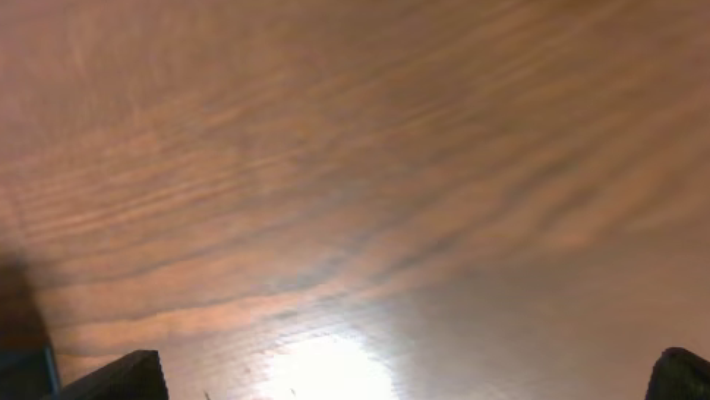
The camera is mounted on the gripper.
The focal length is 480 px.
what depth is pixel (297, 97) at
The depth of pixel (297, 97) is 25.6 cm.
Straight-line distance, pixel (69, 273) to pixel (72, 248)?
Pixel (69, 273) and pixel (72, 248) are 1.5 cm apart.
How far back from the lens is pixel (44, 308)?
The distance from the camera to pixel (44, 308) comes out to 29.2 cm.
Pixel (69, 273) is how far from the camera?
The range from the camera to pixel (69, 273) is 28.7 cm.
